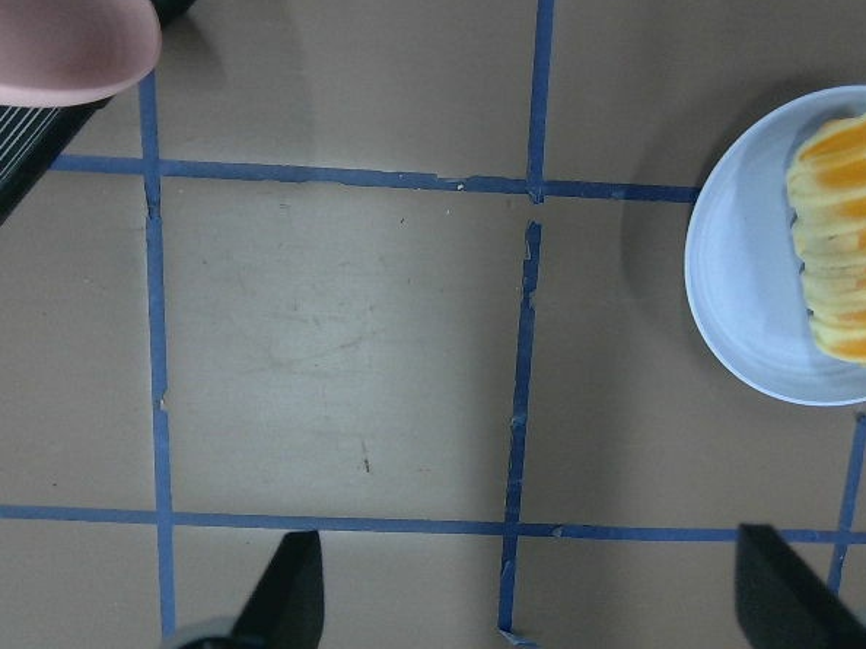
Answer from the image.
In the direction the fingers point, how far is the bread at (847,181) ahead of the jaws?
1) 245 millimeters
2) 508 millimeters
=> 1)
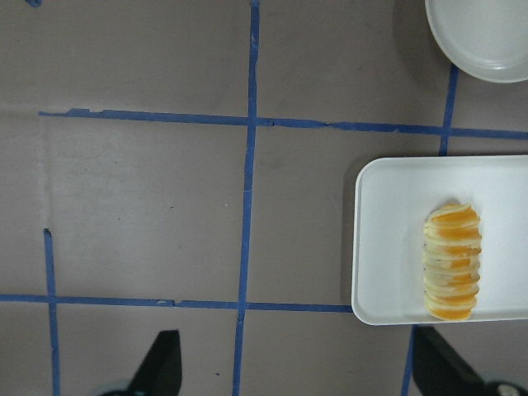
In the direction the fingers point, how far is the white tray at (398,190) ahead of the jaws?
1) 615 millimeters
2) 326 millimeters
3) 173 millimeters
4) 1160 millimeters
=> 2)
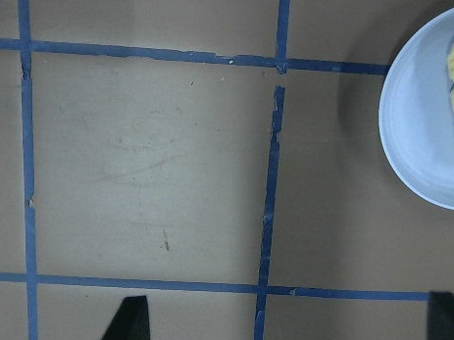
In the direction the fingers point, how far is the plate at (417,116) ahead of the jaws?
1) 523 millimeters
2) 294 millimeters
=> 2)
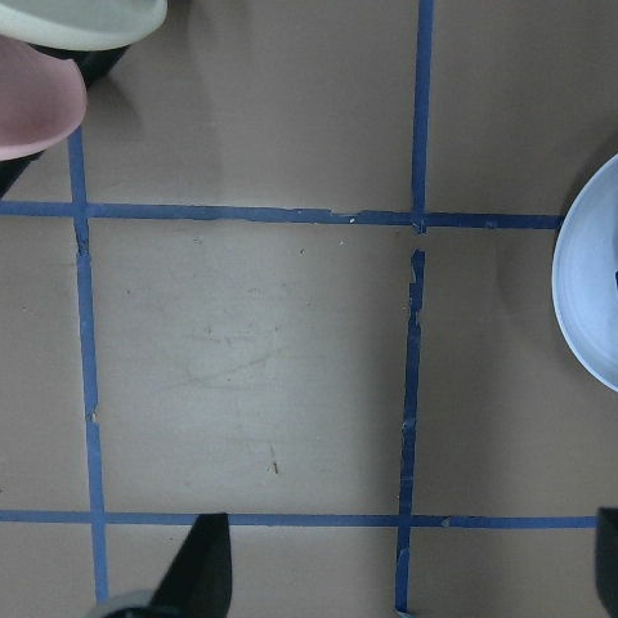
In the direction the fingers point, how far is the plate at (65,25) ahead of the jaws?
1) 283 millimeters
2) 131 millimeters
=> 2)
